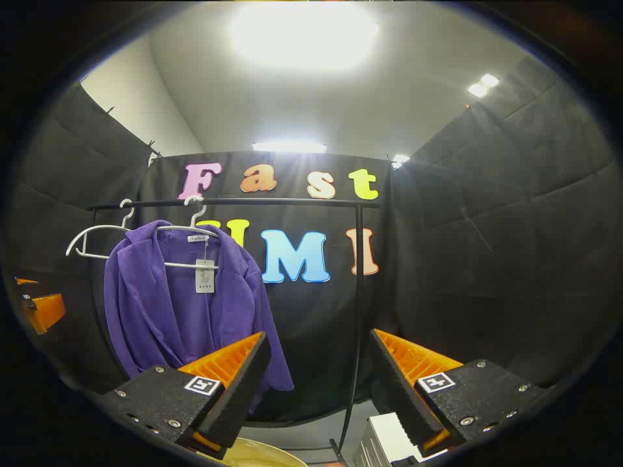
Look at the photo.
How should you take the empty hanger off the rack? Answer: Grip it near its hook, then lift it gently off the bar.
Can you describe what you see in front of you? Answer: A purple jacket with a tag hangs on a dark clothes rack, next to an empty white hanger. Behind it, colorful letters are stuck on black fabric, and bright lights shine from the ceiling. The two gripper fingers, with orange inner sides and square markers, reach in from the bottom.
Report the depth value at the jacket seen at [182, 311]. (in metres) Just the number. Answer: 0.405
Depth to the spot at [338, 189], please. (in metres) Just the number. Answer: 1.238
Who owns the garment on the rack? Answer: I can't tell who owns it from the photo.
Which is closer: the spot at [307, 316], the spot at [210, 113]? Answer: spot at [307, 316]
